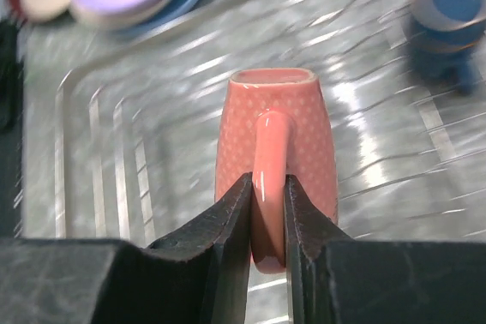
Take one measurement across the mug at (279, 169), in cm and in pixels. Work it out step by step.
Actual size ≈ 5.9 cm
Edges: (216, 172), (335, 168)
Apparent size = √((335 − 216)² + (172 − 168)²) = 119 px
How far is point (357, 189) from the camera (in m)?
0.328
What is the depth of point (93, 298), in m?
0.030
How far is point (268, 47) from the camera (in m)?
0.401
